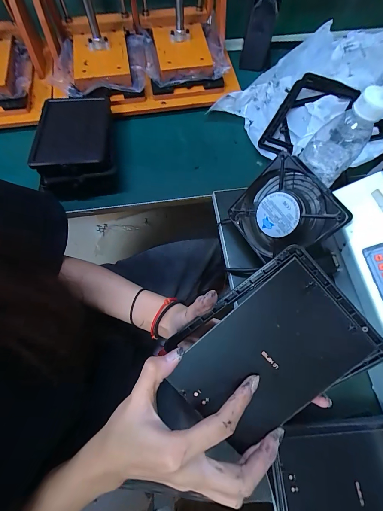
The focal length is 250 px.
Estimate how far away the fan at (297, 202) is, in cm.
35.6
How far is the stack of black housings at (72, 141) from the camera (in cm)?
44.9
